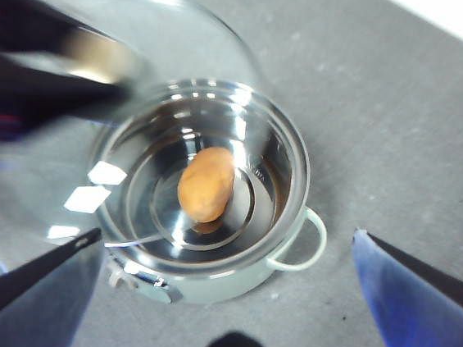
**In centimeters, what are the coordinates of the potato in a camera-aligned frame (x right, y down, z forward) whose origin is the gripper's fingertip point?**
-2.7, -0.6, 28.5

